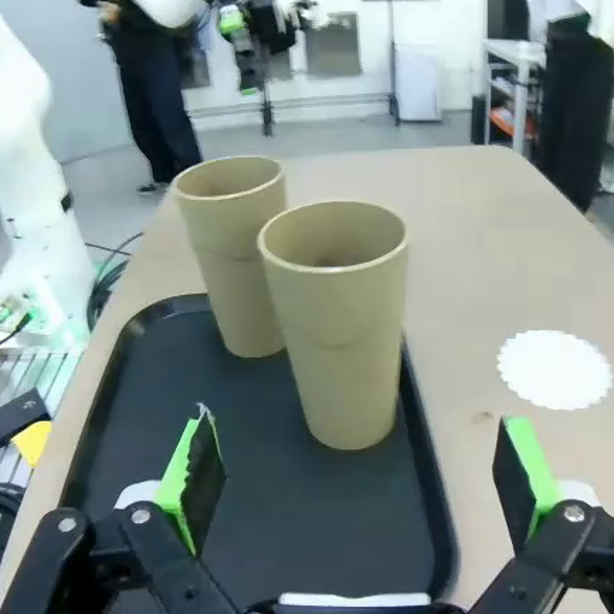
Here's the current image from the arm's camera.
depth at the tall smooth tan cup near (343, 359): 0.292m.
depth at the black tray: 0.303m.
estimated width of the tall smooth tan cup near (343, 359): 0.071m.
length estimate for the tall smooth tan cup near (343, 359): 0.168m.
